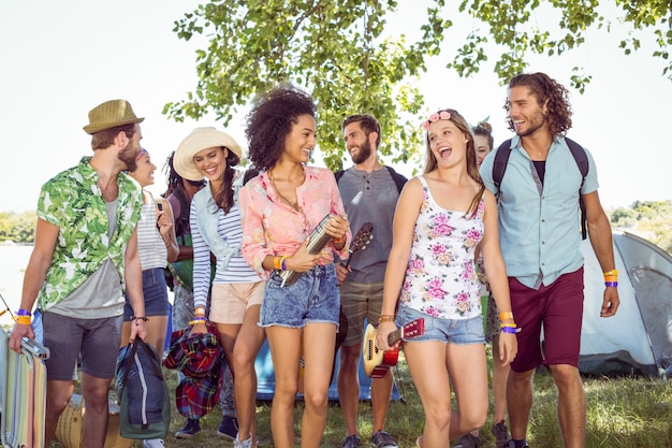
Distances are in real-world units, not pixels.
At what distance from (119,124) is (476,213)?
6.28 feet

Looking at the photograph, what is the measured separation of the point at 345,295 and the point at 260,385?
80.1 inches

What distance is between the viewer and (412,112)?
16625mm

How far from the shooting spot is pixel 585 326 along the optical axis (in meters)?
9.16

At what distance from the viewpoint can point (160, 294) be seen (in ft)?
19.0

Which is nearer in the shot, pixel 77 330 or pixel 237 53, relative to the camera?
pixel 77 330

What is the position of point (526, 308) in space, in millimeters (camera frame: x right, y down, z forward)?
(1072, 477, 4996)

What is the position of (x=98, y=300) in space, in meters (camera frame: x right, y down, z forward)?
(-1.22, 0.39, 4.55)

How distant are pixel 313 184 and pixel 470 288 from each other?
1.02 meters

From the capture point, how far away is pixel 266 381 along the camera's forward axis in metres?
7.54

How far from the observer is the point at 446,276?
14.5 feet

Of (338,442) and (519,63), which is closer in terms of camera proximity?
(338,442)

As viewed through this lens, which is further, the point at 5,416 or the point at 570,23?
the point at 570,23

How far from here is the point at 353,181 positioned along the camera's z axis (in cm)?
600

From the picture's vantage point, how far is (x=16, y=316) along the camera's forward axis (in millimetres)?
4453

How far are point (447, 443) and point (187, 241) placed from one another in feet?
9.20

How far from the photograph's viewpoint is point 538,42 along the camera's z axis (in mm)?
13391

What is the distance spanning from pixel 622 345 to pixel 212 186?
512 centimetres

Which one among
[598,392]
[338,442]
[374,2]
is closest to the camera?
[338,442]

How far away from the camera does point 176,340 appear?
5430 mm

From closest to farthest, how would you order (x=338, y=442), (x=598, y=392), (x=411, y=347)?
(x=411, y=347)
(x=338, y=442)
(x=598, y=392)

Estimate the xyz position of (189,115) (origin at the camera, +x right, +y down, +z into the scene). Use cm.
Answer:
(-207, -153, 1255)

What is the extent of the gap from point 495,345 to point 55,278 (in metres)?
2.95
